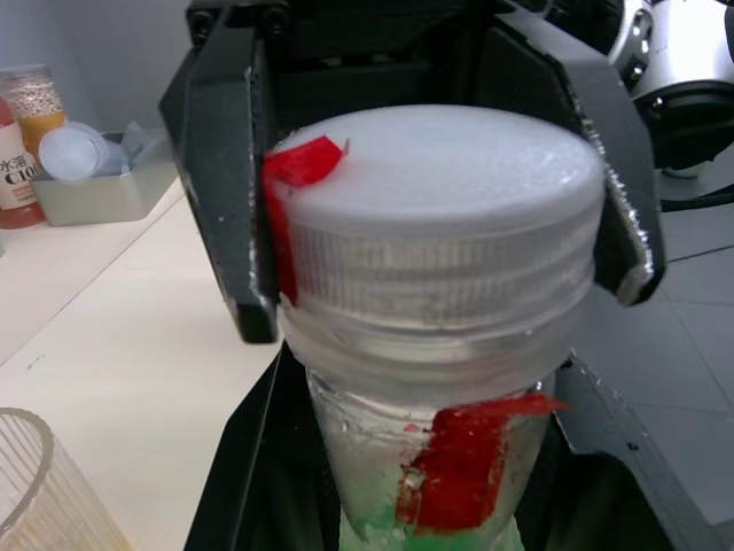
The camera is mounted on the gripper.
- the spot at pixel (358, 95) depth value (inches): 4
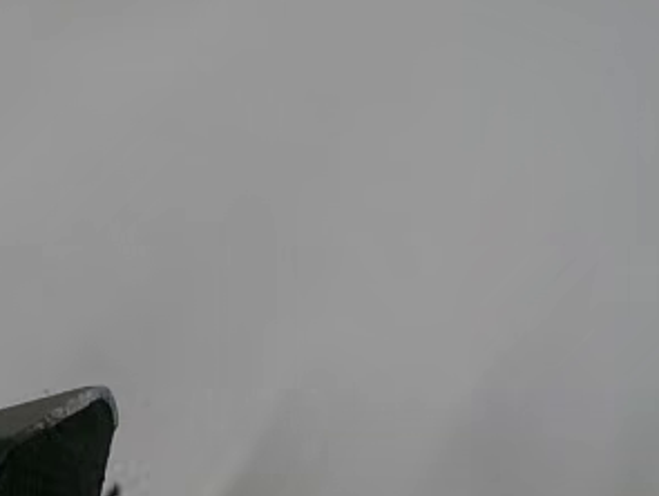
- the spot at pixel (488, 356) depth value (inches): 6
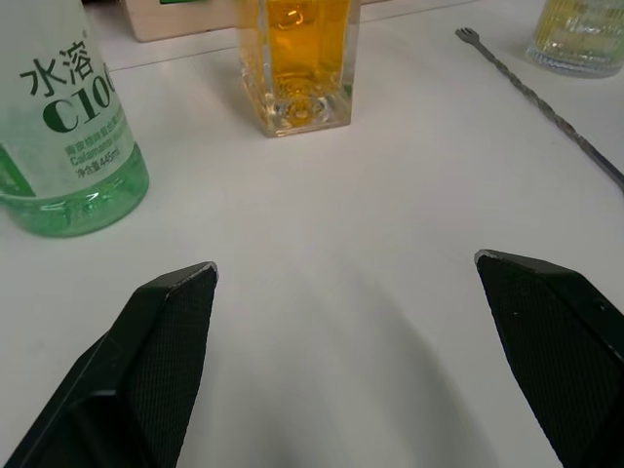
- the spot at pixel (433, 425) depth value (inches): 4
